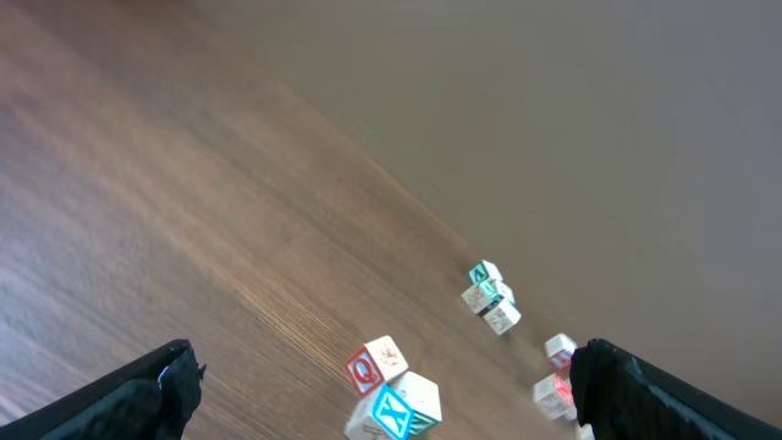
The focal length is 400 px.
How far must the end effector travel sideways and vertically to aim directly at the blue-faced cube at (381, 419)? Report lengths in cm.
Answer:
Left by 0.6 centimetres, down by 15.5 centimetres
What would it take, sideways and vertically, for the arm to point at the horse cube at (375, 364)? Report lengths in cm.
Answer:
Left by 1.1 centimetres, down by 14.8 centimetres
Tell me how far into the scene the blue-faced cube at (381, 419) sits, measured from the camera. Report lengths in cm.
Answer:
25.4 centimetres
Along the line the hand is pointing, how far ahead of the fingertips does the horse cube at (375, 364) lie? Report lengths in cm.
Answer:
14.1 centimetres
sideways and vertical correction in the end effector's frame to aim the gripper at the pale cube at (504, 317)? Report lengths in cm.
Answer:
Right by 13.9 centimetres, down by 24.9 centimetres
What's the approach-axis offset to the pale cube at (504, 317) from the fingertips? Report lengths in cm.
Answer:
31.5 centimetres
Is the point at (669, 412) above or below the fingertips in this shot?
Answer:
Below
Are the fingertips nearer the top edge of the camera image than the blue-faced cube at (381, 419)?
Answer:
Yes
